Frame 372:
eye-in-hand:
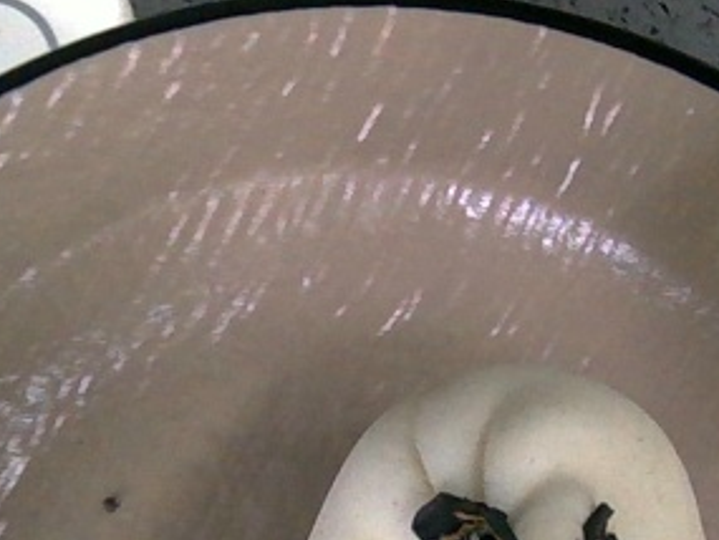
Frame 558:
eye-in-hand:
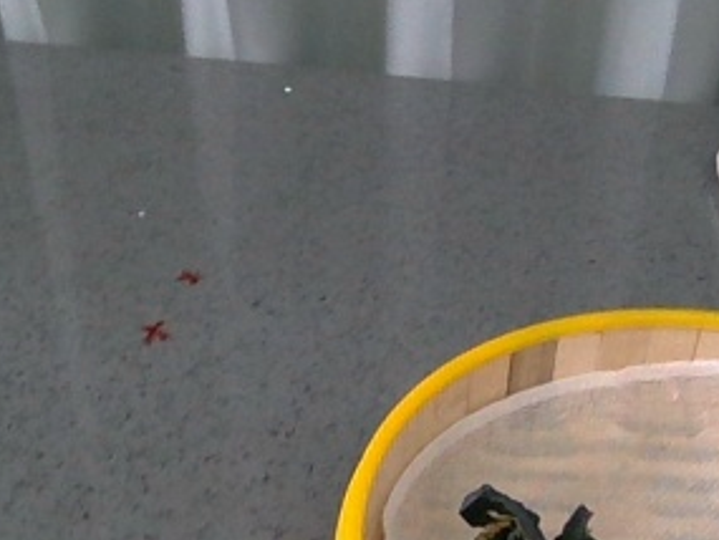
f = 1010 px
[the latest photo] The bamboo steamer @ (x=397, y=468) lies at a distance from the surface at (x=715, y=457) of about 4.6 inches.
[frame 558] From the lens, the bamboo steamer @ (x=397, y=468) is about 11.5 inches away.
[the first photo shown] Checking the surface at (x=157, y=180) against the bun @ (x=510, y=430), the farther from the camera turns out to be the surface at (x=157, y=180).
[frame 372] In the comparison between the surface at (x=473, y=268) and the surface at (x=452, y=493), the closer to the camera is the surface at (x=452, y=493).
